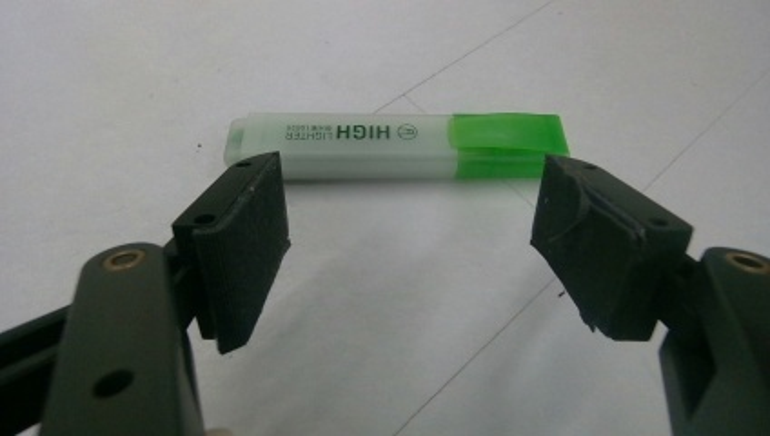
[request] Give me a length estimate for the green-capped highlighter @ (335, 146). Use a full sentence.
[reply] End to end, the green-capped highlighter @ (335, 146) spans about 4.7 inches.
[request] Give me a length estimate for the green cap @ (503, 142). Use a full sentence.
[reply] End to end, the green cap @ (503, 142) spans about 1.6 inches.
